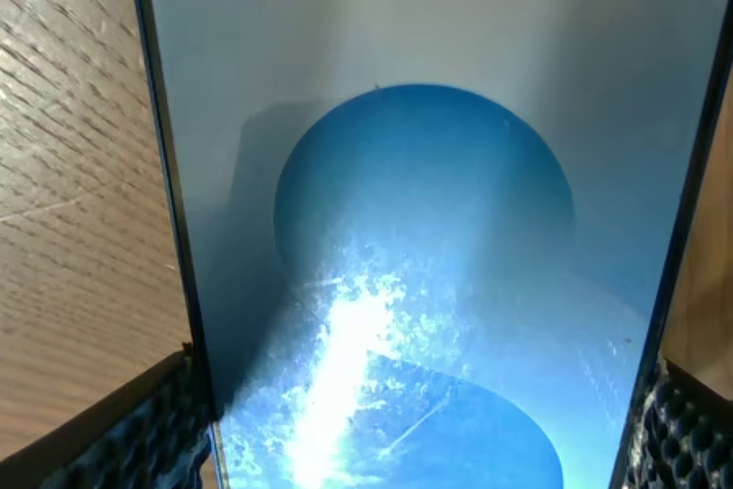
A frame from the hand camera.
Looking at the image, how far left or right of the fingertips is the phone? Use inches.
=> right: 0.1
